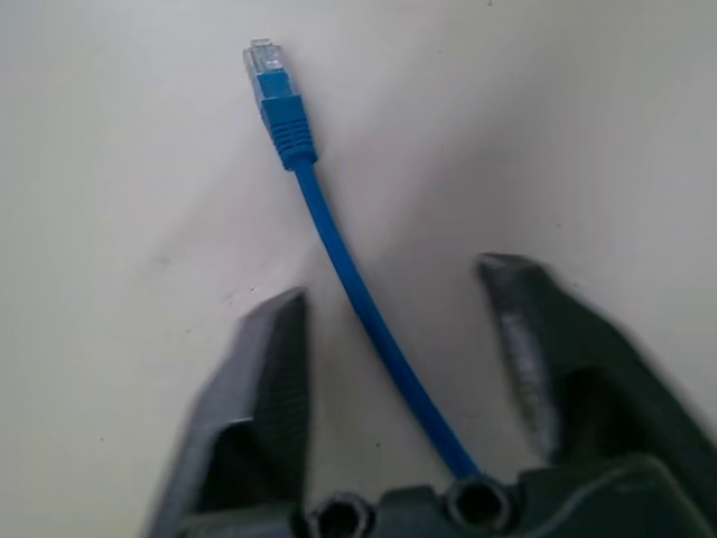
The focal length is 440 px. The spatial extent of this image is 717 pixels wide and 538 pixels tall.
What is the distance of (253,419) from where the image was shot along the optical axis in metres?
0.064

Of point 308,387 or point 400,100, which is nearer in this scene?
point 308,387

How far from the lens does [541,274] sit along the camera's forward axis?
0.081m

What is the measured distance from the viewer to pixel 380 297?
105mm

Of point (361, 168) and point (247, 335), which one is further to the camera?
point (361, 168)

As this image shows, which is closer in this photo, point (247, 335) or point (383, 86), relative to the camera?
point (247, 335)

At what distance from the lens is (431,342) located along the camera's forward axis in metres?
0.100

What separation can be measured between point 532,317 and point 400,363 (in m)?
0.032

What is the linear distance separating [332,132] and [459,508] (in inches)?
3.65

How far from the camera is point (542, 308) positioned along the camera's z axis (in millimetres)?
75

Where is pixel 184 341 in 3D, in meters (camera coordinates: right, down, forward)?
(-0.041, 0.018, 0.107)

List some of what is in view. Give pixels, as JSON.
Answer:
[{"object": "thin bright-blue cable", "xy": [356, 293]}]

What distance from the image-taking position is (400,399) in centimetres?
9.7

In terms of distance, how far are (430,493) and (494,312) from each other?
3.8cm

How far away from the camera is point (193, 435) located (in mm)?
65

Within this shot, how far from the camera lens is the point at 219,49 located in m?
0.128

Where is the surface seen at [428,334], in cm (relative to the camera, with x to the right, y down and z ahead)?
(1.7, 1.5, 10.1)

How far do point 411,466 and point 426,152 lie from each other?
76 mm
